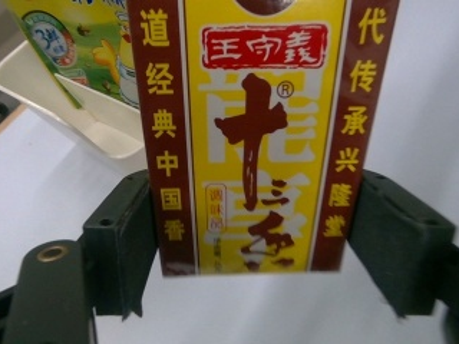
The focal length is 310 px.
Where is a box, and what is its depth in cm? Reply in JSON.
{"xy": [260, 70], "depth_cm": 6.7}
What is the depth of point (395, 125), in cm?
21.0
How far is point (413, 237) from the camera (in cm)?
6.5
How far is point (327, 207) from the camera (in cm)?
8.2
